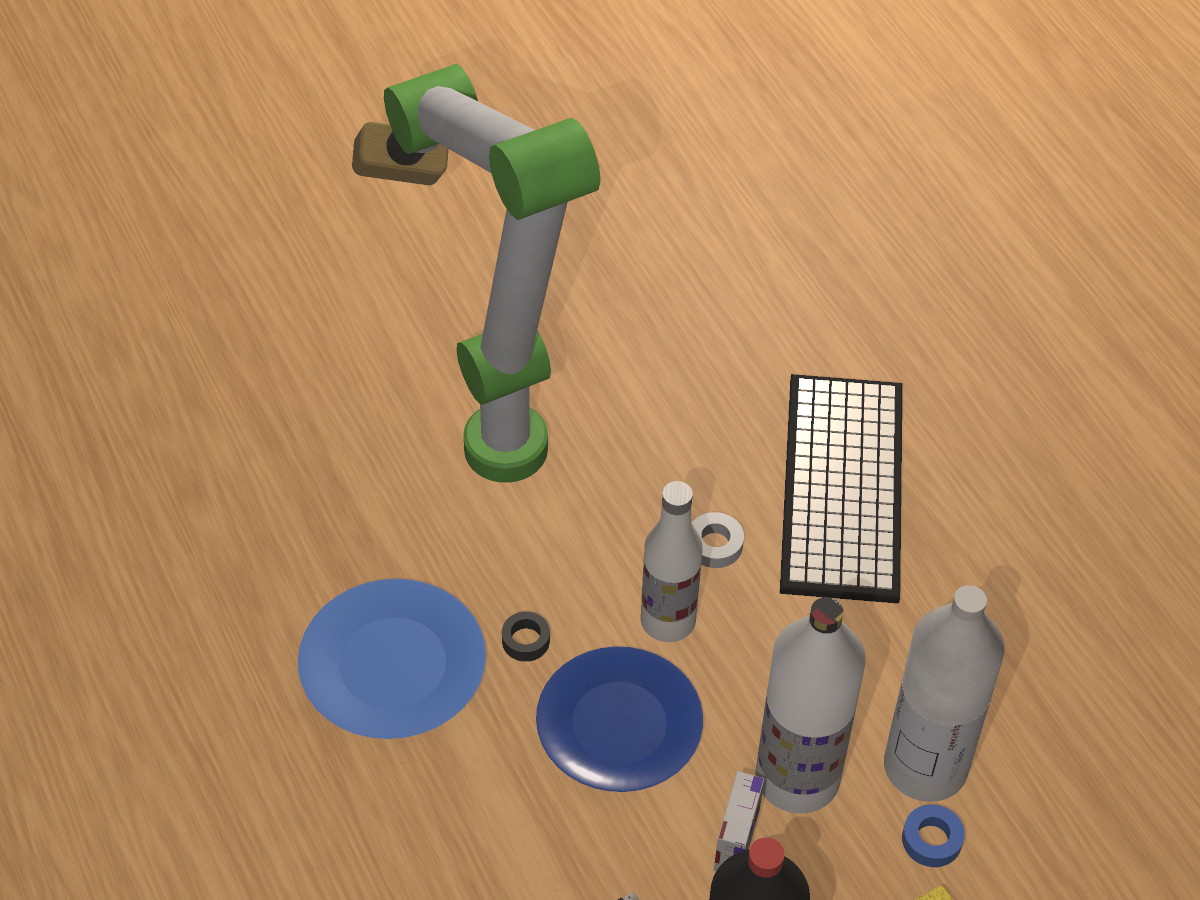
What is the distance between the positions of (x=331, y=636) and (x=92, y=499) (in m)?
0.34

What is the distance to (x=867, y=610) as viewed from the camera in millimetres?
2444

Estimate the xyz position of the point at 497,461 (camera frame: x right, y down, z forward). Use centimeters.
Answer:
(-11.4, 1.3, 251.4)

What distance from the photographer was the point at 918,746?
2.23 meters

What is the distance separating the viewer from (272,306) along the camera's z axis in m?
2.69

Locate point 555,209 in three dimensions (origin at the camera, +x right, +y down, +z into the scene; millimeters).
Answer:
(-41, -224, 2094)

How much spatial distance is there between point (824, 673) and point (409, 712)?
0.48m

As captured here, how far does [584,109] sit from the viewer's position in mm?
2901

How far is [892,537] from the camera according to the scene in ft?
8.14

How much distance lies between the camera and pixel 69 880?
7.338 ft

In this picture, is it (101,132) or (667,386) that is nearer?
(667,386)

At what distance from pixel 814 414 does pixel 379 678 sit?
59.3cm

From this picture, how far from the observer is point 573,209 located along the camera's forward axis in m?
2.79

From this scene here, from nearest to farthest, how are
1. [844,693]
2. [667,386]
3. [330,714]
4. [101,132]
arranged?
[844,693], [330,714], [667,386], [101,132]

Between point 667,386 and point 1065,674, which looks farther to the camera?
point 667,386

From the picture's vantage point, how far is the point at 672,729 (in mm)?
2343

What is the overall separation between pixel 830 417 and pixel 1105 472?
12.51 inches
